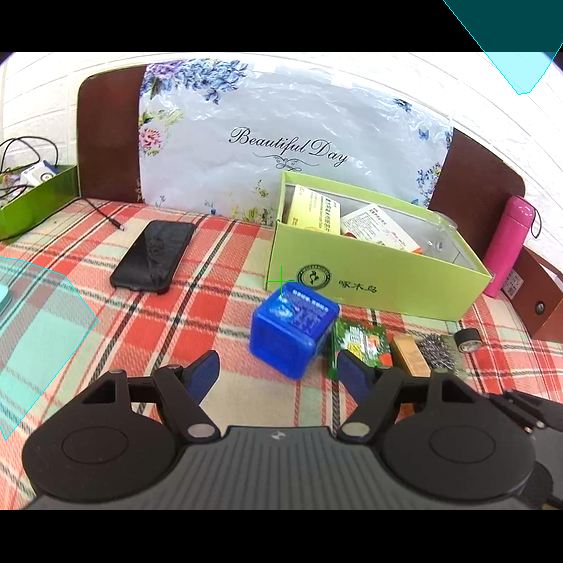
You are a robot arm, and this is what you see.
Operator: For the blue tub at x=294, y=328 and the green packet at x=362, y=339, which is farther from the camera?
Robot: green packet
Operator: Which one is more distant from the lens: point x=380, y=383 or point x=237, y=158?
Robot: point x=237, y=158
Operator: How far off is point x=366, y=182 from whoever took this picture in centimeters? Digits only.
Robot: 35.4
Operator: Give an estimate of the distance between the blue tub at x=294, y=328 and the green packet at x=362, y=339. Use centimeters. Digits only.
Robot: 8.7
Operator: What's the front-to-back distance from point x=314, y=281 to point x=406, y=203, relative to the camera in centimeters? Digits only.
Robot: 8.4
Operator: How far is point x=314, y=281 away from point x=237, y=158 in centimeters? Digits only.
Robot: 22.6
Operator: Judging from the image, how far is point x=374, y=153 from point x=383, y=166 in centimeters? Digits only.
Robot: 2.3
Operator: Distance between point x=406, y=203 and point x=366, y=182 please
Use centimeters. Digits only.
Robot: 7.1
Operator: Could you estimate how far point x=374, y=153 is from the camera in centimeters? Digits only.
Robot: 32.5
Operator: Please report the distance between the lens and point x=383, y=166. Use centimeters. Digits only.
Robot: 33.4
